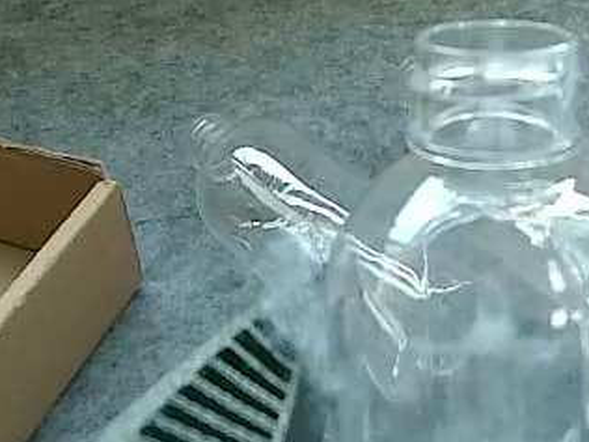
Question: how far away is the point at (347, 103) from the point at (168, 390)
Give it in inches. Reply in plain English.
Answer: The point at (168, 390) and the point at (347, 103) sit about 9.7 inches from each other.

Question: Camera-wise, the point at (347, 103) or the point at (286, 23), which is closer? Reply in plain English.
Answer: Of the two, the point at (347, 103) and the point at (286, 23), the one nearest the camera is the point at (347, 103).

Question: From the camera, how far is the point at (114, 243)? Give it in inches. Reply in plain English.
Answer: The camera is separated from the point at (114, 243) by 9.9 inches.

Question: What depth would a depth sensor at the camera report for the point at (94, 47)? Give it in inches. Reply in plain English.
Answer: The point at (94, 47) is at a depth of 15.1 inches.

